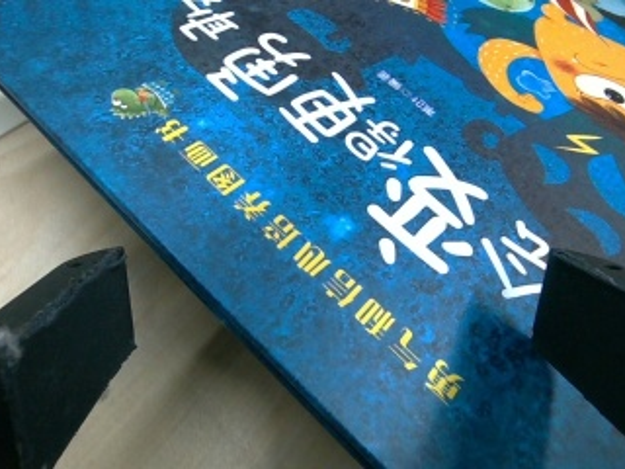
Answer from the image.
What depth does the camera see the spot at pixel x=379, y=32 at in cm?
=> 16.5
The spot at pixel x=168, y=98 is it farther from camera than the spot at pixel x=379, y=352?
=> Yes
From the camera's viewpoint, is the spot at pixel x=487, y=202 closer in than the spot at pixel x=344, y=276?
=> No
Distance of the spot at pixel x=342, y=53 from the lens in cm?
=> 14.9
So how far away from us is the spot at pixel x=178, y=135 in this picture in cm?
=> 10.2
